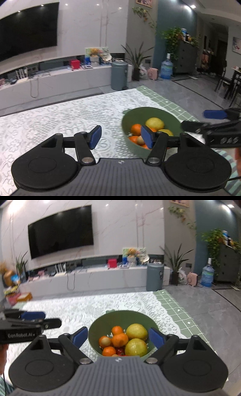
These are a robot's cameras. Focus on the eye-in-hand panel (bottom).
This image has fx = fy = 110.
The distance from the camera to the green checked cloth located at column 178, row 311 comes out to 0.488 metres.
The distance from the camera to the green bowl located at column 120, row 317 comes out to 0.384 metres.
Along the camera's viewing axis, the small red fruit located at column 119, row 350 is 0.302 metres out.
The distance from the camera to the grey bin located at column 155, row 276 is 1.473 metres.
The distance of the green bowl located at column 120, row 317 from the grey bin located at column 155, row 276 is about 1.258 metres.
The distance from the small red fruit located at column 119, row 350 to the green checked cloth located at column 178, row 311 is 0.349 metres.
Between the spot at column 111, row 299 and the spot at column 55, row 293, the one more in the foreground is the spot at column 111, row 299.
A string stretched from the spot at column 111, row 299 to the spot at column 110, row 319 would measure 0.264 metres.
